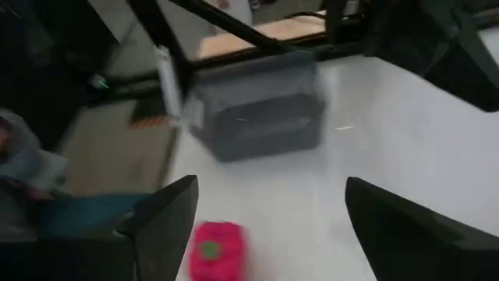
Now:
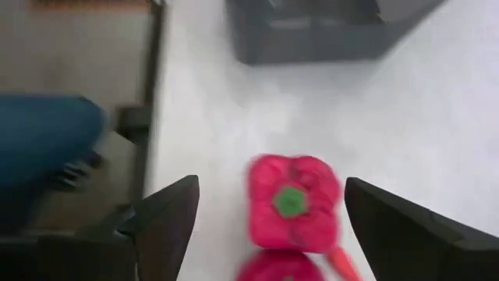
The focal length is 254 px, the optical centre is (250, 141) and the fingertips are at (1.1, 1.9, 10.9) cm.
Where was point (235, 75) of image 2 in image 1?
[215, 170]
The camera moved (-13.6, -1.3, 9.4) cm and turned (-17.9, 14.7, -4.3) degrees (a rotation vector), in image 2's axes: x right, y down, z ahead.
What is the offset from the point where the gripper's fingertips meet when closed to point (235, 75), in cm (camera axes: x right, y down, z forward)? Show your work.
In image 1: (215, 170)
Lens distortion: small
With the camera's turn undone = (215, 170) rotated by (17.9, -14.7, 4.3) degrees = (144, 83)
Parallax in x = 144 - 235 = -91 px
Pixels from centre = 144 - 250 = -106 px
Depth = (focal length × move right - pixels from centre × move ahead) / parallax = (254 × (-13.6) - (-106) × 9.4) / (-91) = (-3454.4 - (-996.4)) / (-91) = -2458 / (-91) = 27.0 cm
Right of the camera = (x - centre x) × depth / focal length = (235 - 250) × 27.0 / 254 = -1.6 cm
Down from the camera = (y - centre y) × depth / focal length = (75 - 141) × 27.0 / 254 = -7.0 cm
From the fingertips = (right, down, depth) - fingertips = (-1.6, -7.0, 27.0) - (1.1, 1.9, 10.9) = (-2.7, -8.9, 16.1) cm
Would the fingertips close on that exact spot? no
